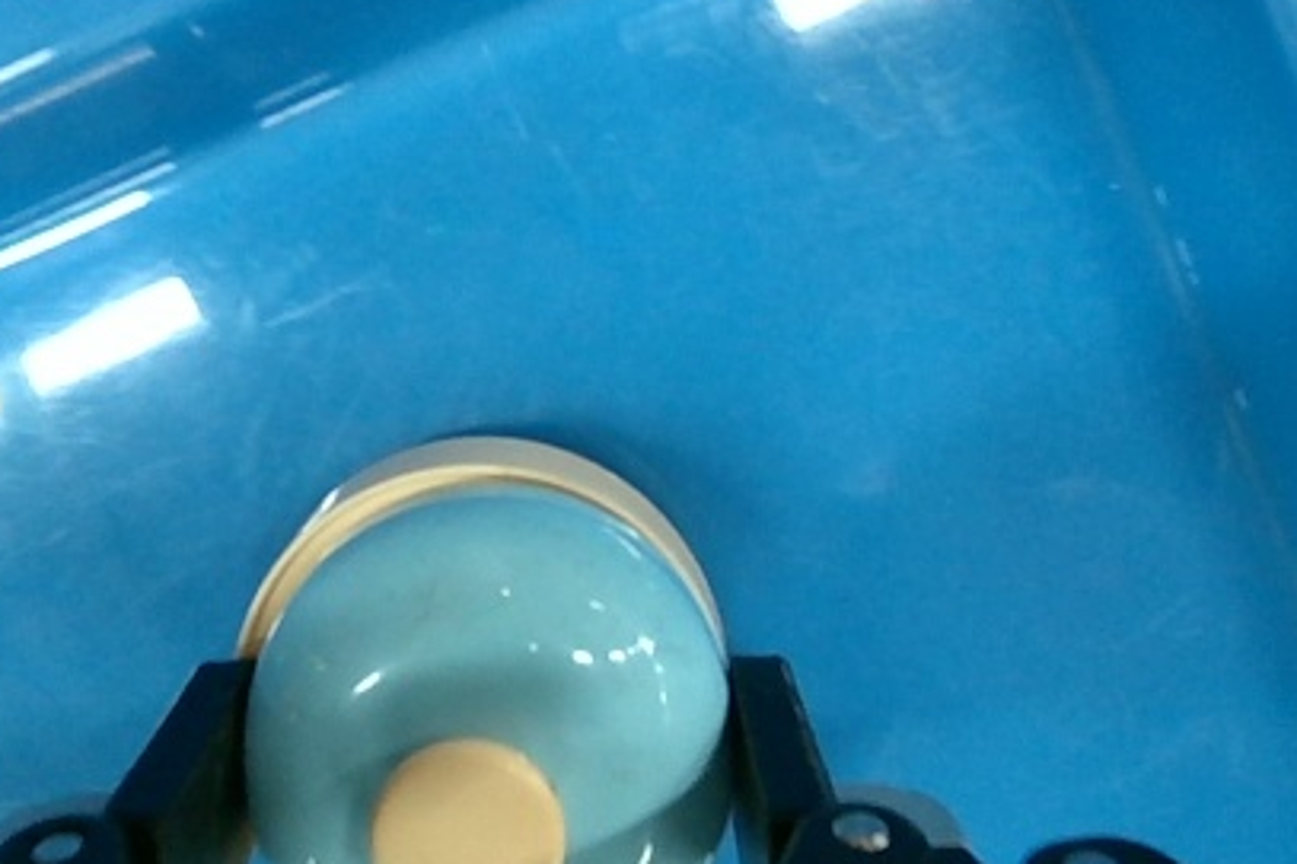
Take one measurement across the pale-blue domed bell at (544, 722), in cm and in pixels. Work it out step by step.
Real span ≈ 5.3 cm
Edges: (246, 732), (724, 717)
Span in pixels = √((724 - 246)² + (732 - 717)²) = 478 px
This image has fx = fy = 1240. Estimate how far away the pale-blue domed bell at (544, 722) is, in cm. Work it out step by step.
Distance = focal length × real span / span in pixels = 1240 × 5.3 / 478 = 13.7 cm
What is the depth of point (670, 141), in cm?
16.6
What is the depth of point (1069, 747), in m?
0.17
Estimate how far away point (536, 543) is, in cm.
13.9
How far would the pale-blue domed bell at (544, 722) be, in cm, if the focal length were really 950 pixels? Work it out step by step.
Distance = focal length × real span / span in pixels = 950 × 5.3 / 478 = 10.5 cm
